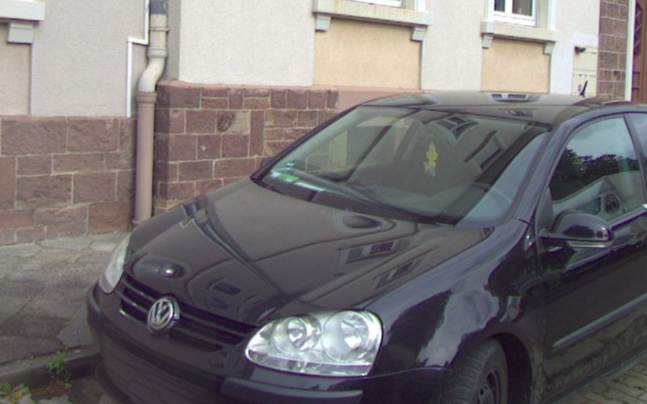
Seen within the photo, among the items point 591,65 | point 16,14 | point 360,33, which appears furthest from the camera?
point 591,65

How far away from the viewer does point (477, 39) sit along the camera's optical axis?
9687 millimetres

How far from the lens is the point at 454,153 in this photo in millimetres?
4809

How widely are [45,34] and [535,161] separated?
3848 mm

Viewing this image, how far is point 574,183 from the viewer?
4.28 m

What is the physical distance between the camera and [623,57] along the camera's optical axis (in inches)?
498

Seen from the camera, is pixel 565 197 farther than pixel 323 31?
No

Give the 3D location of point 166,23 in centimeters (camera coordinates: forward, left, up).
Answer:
(635, 132, 144)

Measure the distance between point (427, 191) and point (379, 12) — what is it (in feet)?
12.1

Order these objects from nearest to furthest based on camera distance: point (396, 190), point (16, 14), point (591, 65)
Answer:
1. point (396, 190)
2. point (16, 14)
3. point (591, 65)

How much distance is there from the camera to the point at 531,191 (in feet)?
14.3

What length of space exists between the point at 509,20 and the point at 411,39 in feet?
6.23

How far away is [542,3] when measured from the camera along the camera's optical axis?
36.1ft

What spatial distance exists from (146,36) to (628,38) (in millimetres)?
8887

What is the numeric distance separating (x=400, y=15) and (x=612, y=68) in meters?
5.38

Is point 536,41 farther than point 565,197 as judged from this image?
Yes

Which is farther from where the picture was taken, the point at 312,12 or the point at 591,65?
the point at 591,65

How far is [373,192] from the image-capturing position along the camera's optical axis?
4.90 meters

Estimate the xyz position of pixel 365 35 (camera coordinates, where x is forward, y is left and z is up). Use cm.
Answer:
(816, -42, 167)

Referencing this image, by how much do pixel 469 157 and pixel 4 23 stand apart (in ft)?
11.3

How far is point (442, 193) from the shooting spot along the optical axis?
4.80m

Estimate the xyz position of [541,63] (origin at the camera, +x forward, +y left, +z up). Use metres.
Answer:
(11.01, -2.91, 1.82)

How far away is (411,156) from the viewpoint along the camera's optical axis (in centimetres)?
511
